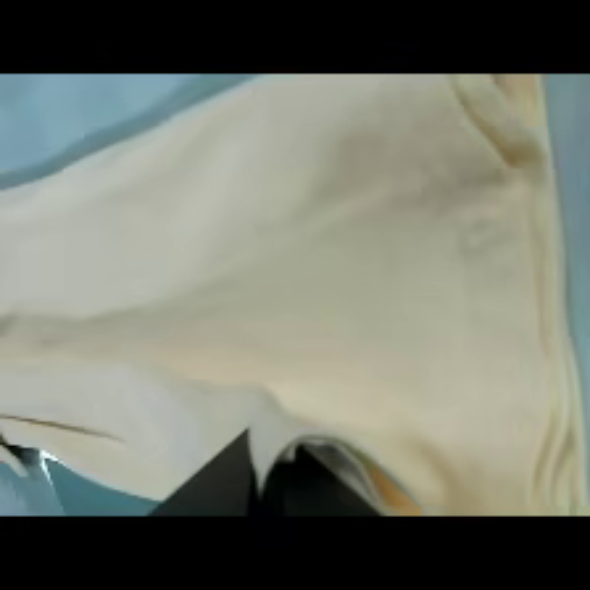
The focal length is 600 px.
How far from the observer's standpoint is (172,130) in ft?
0.86

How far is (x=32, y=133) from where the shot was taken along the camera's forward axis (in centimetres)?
34.2

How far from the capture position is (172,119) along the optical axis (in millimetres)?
262

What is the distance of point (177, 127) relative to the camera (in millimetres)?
261

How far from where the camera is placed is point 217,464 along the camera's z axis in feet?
0.52

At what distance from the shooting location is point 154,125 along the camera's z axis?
272 mm

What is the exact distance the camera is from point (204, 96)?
0.807 ft

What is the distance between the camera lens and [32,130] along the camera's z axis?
34.1 centimetres

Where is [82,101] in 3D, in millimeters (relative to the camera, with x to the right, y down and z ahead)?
(-88, -115, 306)

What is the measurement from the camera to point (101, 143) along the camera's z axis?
11.96 inches
